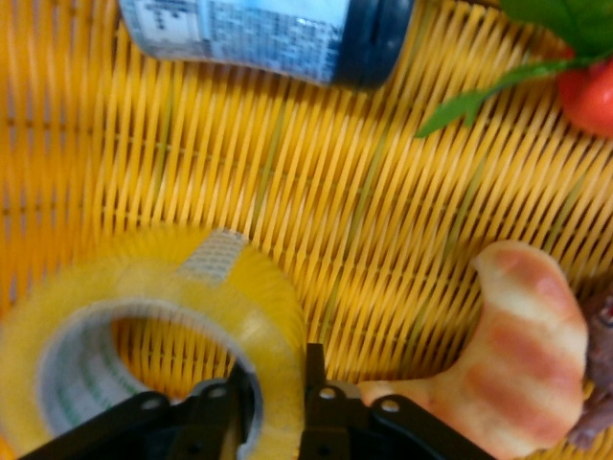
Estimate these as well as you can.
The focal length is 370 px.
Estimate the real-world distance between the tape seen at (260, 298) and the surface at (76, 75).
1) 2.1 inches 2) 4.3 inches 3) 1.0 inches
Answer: 2) 4.3 inches
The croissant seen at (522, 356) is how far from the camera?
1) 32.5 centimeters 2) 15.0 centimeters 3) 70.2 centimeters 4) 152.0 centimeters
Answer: 2) 15.0 centimeters
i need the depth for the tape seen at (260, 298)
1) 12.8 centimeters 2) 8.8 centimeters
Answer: 1) 12.8 centimeters
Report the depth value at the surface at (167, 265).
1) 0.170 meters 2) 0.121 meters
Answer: 2) 0.121 meters
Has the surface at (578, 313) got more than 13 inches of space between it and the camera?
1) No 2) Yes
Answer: 1) No
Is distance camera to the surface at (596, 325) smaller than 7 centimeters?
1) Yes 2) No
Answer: 2) No
